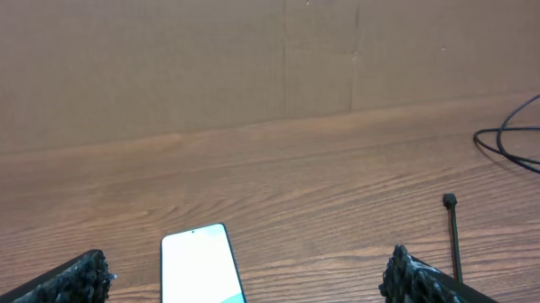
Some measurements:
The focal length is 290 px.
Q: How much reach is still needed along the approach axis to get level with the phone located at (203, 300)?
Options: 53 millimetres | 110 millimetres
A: 110 millimetres
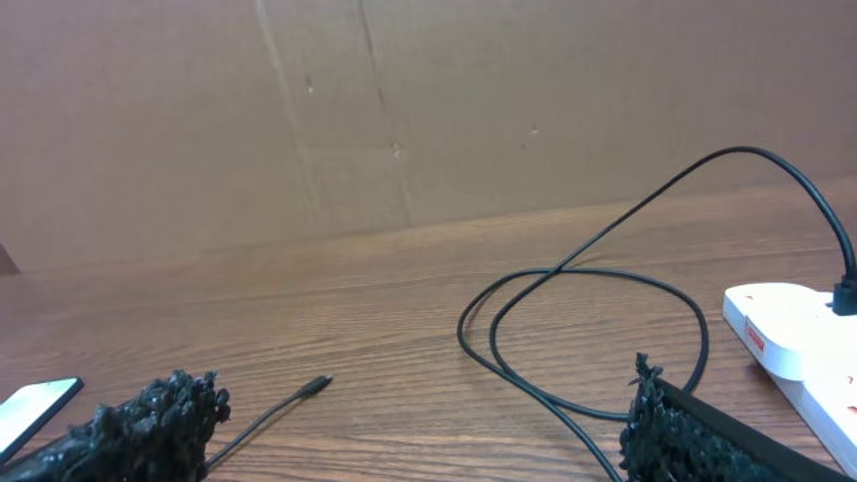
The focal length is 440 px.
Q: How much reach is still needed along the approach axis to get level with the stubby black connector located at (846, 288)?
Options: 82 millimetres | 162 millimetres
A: 162 millimetres
